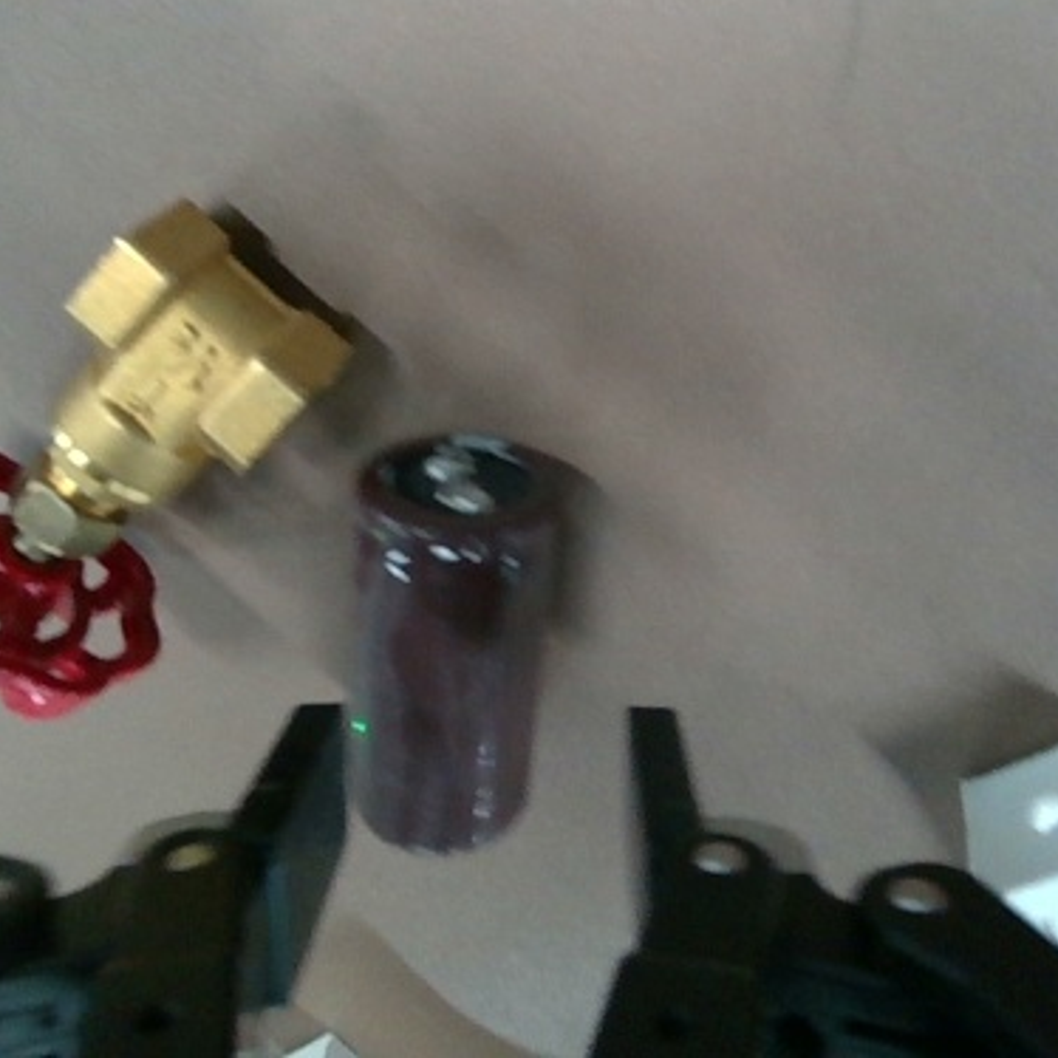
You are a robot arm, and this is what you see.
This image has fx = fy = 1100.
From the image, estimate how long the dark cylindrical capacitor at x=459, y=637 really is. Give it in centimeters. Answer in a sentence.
In the real world, the longest dimension of the dark cylindrical capacitor at x=459, y=637 is about 6.5 cm.

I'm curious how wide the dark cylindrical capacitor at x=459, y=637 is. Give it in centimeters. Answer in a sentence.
A grasp on the dark cylindrical capacitor at x=459, y=637 requires a jaw opening of about 2.8 cm.

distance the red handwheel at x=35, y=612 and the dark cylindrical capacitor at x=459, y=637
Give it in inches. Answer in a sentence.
The Euclidean distance from the red handwheel at x=35, y=612 to the dark cylindrical capacitor at x=459, y=637 measures 2.7 in.

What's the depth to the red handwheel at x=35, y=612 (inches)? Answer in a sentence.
The z-distance from the camera to the red handwheel at x=35, y=612 is 6.6 in.

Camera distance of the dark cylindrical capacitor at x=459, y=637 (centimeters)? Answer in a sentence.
Relative to the camera, the dark cylindrical capacitor at x=459, y=637 sits at a depth of 15.6 cm.

